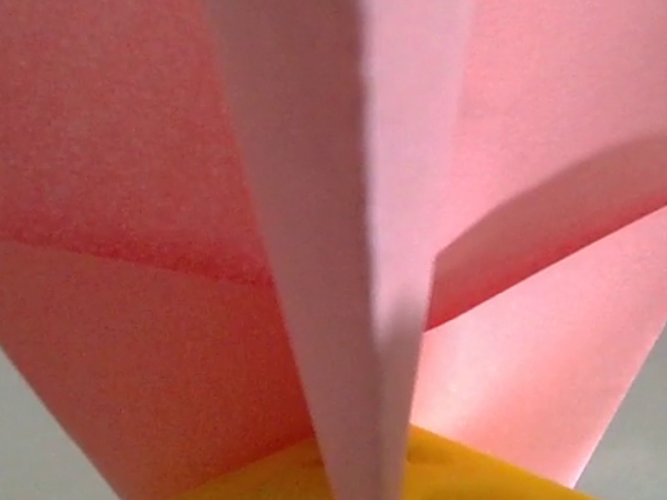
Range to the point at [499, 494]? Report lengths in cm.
7.1 centimeters
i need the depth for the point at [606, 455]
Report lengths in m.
0.152 meters
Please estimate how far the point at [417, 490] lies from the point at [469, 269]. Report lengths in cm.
2.9 centimeters
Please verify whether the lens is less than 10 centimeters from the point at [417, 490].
Yes
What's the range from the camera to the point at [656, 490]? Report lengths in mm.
154 millimeters
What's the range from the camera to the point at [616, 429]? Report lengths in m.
0.151 meters
